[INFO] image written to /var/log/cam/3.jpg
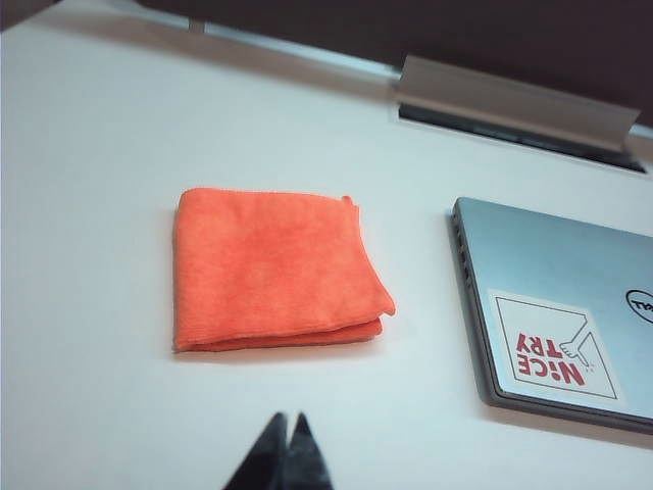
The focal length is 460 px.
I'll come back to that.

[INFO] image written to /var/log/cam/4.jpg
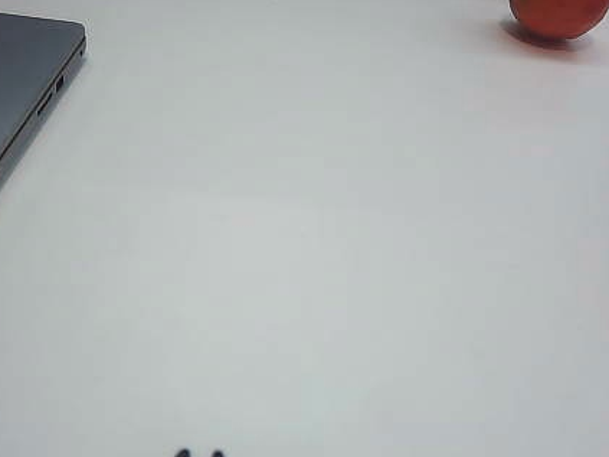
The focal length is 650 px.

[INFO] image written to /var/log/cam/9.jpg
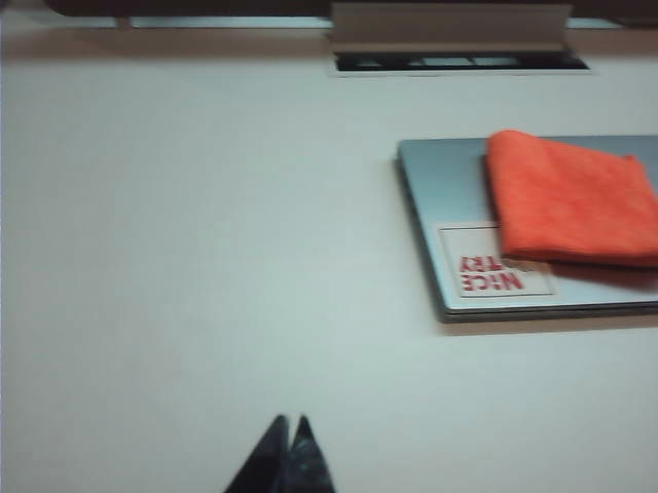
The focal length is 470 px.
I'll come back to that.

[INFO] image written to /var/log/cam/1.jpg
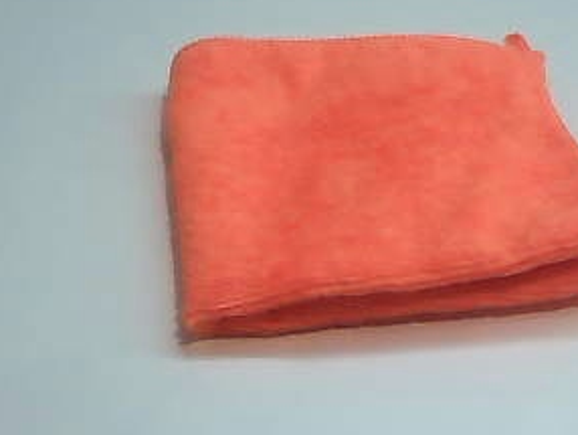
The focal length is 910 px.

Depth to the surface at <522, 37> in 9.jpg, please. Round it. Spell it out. Seventy-four centimetres
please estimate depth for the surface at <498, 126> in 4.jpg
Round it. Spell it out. Forty-three centimetres
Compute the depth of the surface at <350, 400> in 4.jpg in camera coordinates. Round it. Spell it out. Twenty-five centimetres
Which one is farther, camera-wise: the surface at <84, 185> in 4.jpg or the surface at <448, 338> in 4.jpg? The surface at <84, 185> in 4.jpg
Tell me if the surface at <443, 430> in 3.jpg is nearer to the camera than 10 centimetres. Nope
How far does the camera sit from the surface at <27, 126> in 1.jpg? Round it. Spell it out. Thirty-eight centimetres
